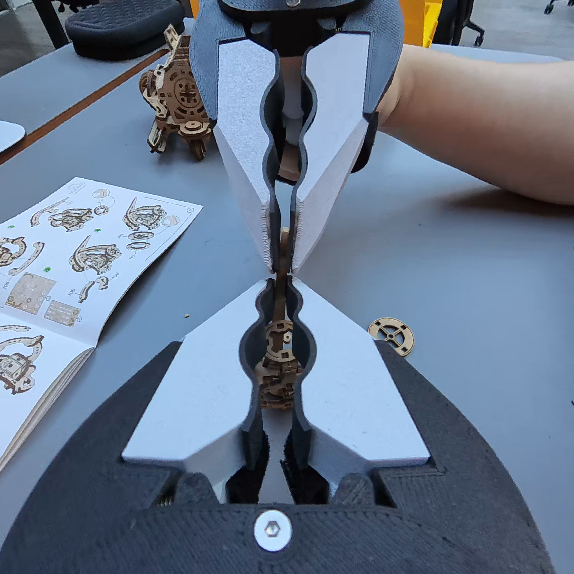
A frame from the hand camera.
(1) How far into the scene is the small wooden sub-assembly at 276,366, counting from the camera, in cm? No need to be exact.
Solution: 15
(2) Which sits further from the lens, the built wooden model at 177,96 or the grey table at 477,300?
Solution: built wooden model
(3) Is it more than 410 centimetres from the camera to pixel 55,39? Reply YES or NO.
Solution: NO
